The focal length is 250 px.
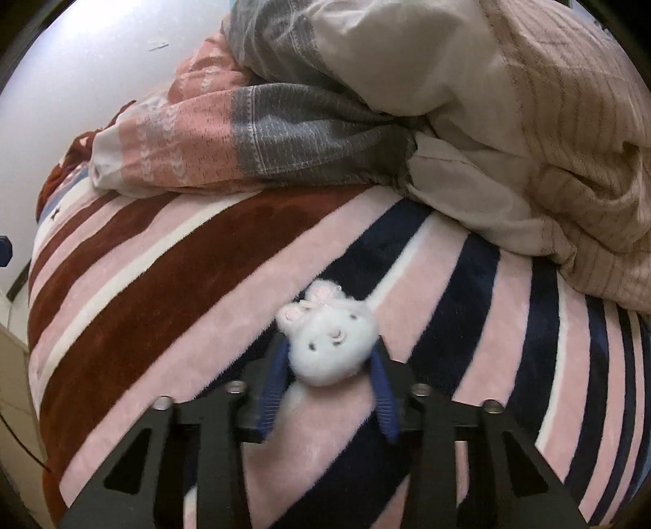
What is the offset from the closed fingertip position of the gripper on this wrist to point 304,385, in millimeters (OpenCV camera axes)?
(-11, 15, -18)

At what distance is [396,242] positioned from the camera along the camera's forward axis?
175 mm

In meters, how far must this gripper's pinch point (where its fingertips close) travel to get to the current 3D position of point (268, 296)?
0.044

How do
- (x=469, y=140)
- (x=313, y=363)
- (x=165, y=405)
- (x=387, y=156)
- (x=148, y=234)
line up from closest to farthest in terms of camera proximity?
(x=165, y=405)
(x=313, y=363)
(x=469, y=140)
(x=148, y=234)
(x=387, y=156)

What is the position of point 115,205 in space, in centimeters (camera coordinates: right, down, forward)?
(-27.1, -9.4, 22.9)

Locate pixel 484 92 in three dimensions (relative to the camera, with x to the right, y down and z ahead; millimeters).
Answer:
(101, -116, 100)

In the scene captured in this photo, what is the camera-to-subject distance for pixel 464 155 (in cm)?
16.2

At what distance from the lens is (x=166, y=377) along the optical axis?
0.354ft

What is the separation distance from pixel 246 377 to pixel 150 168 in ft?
0.743

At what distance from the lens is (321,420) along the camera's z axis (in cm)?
10.1

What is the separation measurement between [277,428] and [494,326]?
5.32 inches

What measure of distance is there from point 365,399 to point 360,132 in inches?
8.35

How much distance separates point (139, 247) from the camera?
0.568ft

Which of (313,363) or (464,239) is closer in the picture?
(313,363)

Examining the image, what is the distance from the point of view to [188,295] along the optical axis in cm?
14.0

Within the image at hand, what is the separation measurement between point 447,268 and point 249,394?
14.5cm

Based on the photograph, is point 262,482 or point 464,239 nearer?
point 262,482

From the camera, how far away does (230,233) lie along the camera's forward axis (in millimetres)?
175

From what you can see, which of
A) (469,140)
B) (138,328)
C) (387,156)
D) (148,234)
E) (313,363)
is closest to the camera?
(313,363)

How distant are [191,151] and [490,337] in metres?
0.264

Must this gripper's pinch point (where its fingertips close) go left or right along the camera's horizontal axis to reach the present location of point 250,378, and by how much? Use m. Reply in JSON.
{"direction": "left", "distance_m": 0.029}

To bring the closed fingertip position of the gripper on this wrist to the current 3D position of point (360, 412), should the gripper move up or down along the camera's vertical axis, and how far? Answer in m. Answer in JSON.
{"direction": "down", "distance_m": 0.026}

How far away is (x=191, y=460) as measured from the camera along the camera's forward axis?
0.081 metres

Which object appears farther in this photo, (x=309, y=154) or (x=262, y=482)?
(x=309, y=154)

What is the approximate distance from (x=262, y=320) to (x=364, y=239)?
0.091 metres

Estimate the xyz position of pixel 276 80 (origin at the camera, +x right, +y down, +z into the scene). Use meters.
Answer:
(-0.055, -0.227, 0.218)

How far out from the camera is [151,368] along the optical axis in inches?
4.30
